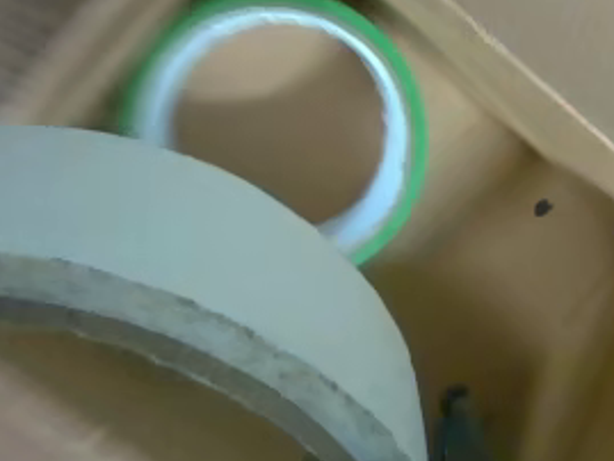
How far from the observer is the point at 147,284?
0.220 ft

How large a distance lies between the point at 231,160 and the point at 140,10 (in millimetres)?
61

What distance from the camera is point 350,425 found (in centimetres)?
7.3

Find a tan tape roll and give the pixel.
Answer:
[92,254]

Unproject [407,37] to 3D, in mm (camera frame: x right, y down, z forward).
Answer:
(36, -69, 260)

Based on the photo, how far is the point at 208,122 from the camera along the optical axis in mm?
270

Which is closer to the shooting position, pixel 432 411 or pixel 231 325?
pixel 231 325

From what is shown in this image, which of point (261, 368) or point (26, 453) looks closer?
point (261, 368)

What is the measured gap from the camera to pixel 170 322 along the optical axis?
0.225 feet

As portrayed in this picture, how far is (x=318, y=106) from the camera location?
269mm

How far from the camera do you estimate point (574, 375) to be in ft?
0.89

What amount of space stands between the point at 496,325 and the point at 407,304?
37 mm

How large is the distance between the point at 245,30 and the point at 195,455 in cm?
16.2

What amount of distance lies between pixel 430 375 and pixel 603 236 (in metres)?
0.09

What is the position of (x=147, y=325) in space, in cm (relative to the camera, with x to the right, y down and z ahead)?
(-1.4, 0.8, 6.9)

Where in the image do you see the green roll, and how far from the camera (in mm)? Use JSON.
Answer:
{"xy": [279, 103], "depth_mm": 269}

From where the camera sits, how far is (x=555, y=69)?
0.579ft

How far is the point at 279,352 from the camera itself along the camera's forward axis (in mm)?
70

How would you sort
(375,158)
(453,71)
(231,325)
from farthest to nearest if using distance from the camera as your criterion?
(375,158) → (453,71) → (231,325)
